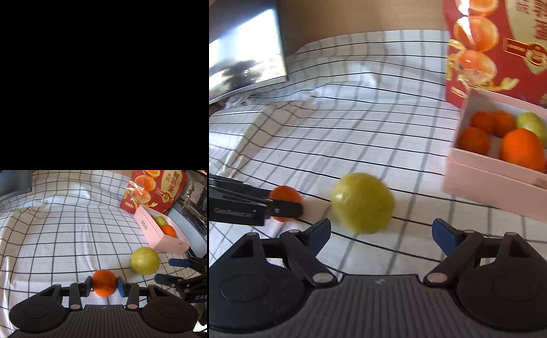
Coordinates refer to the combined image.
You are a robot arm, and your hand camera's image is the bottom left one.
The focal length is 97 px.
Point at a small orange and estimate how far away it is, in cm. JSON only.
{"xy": [104, 282], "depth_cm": 12.4}
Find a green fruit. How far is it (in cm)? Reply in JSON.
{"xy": [144, 260], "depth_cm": 17.1}
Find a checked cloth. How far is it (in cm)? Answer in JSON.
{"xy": [62, 237], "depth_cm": 22.1}
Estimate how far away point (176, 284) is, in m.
0.113
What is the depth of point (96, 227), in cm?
27.4
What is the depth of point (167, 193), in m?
0.296
